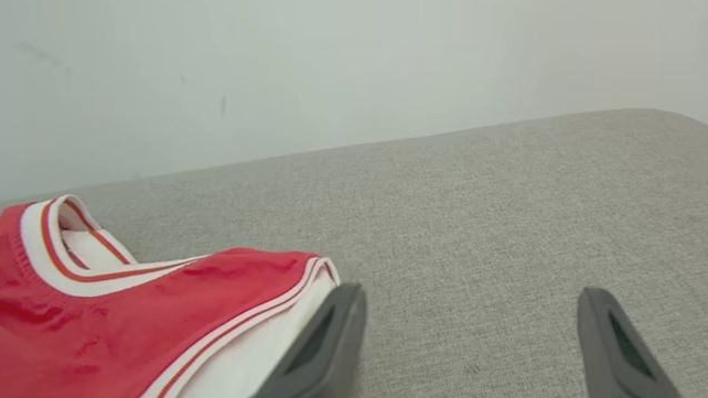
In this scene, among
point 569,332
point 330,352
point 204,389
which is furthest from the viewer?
point 569,332

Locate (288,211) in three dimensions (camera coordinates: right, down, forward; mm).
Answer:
(-39, 8, 350)

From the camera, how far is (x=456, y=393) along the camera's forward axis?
8.05 inches

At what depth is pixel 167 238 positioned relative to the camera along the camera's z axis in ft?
1.122

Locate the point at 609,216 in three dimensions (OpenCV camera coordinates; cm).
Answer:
(14.4, 1.0, 29.1)

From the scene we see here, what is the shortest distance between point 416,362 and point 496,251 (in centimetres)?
8.4

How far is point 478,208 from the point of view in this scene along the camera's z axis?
12.50 inches

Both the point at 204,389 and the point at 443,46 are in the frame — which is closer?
the point at 204,389

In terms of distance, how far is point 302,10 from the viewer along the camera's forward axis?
0.593 m

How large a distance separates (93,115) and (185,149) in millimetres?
93

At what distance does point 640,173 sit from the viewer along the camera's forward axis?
0.333m

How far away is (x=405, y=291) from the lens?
260 mm

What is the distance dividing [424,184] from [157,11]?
37.6 centimetres

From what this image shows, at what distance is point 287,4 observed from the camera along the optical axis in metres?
0.592

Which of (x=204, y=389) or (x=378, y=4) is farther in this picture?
(x=378, y=4)

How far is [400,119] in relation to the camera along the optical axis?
2.117 feet

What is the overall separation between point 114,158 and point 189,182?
10.85 inches

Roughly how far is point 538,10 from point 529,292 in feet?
1.462

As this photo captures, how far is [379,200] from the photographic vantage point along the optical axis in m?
0.346

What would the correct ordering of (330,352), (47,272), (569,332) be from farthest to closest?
(47,272) > (569,332) > (330,352)

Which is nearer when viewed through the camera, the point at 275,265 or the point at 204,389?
the point at 204,389

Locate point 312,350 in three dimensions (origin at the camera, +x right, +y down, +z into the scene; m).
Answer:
(-0.007, 0.025, 0.091)

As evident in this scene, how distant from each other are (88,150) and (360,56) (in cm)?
30.8
